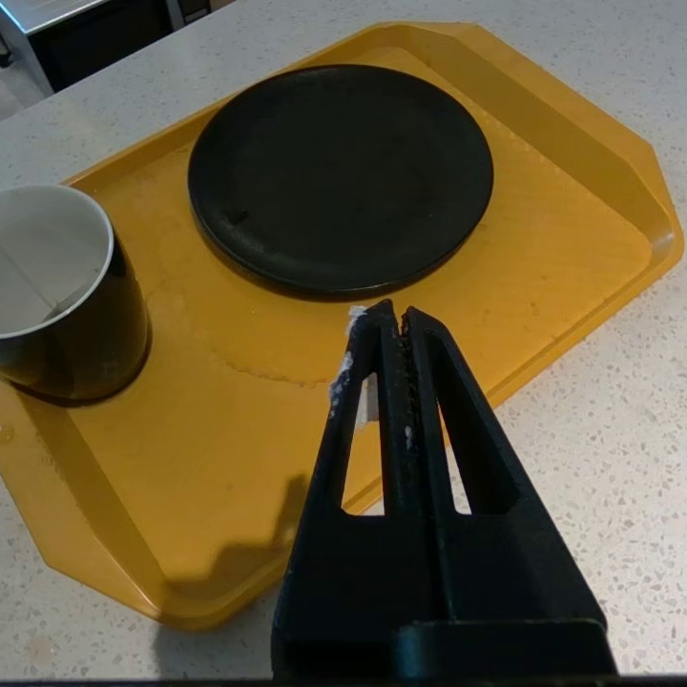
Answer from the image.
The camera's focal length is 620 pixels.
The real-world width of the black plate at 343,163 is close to 20.0 cm.
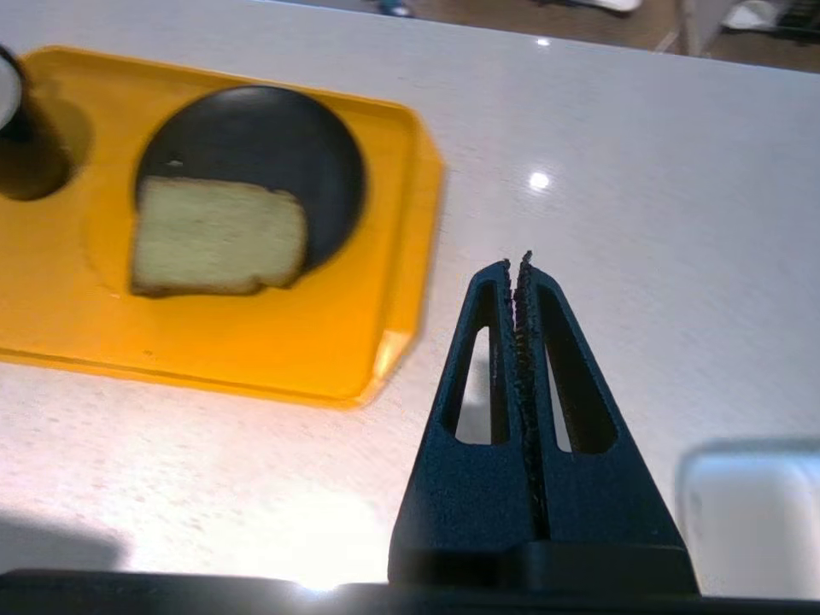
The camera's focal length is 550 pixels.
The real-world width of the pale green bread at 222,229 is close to 13.5 cm.
